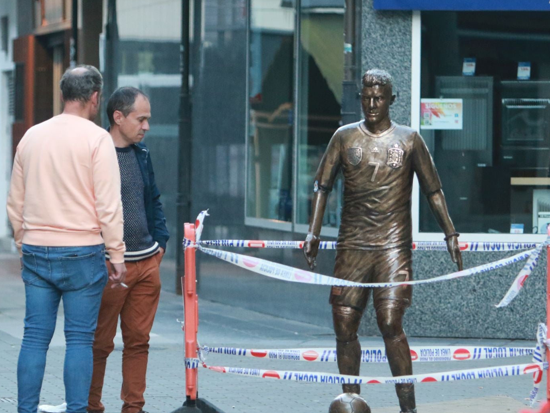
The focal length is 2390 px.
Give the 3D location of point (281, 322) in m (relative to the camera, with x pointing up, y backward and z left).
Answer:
(-1.13, -23.27, -0.06)

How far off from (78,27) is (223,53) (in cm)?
851

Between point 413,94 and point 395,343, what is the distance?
26.6 feet

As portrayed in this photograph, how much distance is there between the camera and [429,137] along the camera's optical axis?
68.9 ft

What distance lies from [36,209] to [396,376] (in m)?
2.25

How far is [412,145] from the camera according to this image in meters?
13.0

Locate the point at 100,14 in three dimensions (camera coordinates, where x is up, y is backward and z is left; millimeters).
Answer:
(2731, -34133, 2486)

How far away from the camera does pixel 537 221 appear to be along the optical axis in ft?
68.3

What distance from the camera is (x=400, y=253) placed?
12912 mm

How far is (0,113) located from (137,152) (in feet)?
98.9

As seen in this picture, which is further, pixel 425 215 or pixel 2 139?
pixel 2 139

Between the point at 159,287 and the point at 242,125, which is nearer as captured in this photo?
the point at 159,287

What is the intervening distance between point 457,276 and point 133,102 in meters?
1.96

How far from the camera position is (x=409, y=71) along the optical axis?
20686 mm

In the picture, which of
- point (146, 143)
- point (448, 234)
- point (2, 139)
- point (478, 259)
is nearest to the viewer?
point (448, 234)

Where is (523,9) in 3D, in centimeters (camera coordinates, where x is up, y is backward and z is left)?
(166, -2020, -209)

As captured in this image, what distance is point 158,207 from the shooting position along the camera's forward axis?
43.4 feet

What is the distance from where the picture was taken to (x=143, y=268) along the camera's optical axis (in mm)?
12883

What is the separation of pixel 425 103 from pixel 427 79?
213 millimetres

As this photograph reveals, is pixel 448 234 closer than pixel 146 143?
Yes

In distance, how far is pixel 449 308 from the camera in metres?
20.6

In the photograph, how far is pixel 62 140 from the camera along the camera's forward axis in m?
11.9

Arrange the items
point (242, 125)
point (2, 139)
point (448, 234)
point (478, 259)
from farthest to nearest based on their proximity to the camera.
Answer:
point (2, 139) > point (242, 125) > point (478, 259) > point (448, 234)
